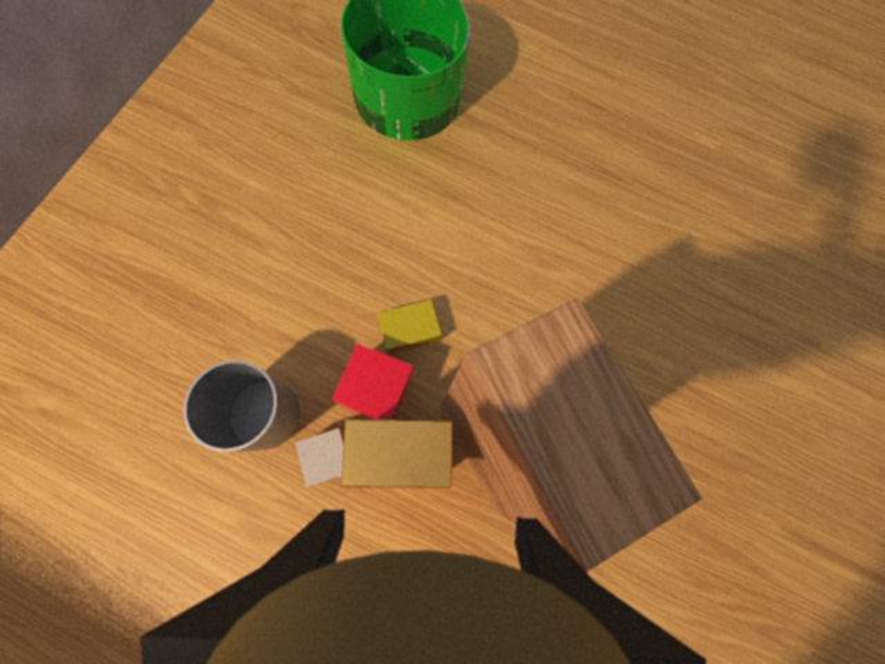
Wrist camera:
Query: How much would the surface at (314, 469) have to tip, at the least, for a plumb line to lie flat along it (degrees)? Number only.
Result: 90
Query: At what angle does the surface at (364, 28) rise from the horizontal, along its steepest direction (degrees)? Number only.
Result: 90
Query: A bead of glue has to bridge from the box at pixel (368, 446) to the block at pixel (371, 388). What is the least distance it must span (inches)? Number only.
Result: 0.2
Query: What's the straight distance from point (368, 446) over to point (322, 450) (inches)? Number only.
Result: 4.1
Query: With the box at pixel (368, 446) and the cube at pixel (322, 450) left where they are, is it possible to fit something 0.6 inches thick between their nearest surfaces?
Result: no
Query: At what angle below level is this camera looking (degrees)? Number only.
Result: 75
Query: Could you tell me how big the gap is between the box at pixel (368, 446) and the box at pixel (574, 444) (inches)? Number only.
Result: 0.4
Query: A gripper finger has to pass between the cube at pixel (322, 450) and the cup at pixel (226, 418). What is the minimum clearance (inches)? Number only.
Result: 0.5
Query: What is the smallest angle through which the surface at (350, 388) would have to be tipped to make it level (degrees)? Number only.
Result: 0
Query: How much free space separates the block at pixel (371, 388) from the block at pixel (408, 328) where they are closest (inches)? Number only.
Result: 0.3
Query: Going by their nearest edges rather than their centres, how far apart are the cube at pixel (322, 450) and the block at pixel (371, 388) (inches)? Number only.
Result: 0.7
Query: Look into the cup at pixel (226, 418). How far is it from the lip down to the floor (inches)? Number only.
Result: 2.7
